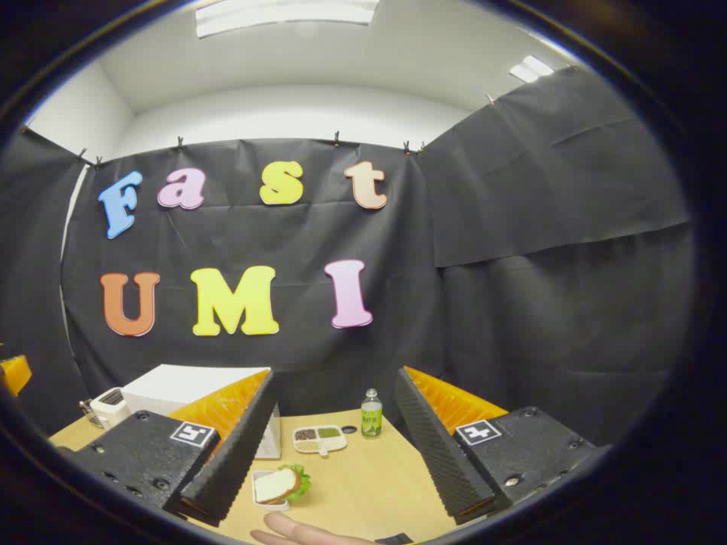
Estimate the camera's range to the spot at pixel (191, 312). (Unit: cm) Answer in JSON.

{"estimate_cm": 77.2}

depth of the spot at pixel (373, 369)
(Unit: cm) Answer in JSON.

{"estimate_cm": 93.7}

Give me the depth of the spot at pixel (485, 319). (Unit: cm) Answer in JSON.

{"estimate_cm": 79.7}

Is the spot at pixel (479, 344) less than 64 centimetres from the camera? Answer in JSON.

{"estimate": false}

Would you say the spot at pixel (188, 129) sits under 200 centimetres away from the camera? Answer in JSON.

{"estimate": true}

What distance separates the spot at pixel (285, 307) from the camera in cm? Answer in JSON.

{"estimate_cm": 88.1}

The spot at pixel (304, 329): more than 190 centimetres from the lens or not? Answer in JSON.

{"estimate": false}

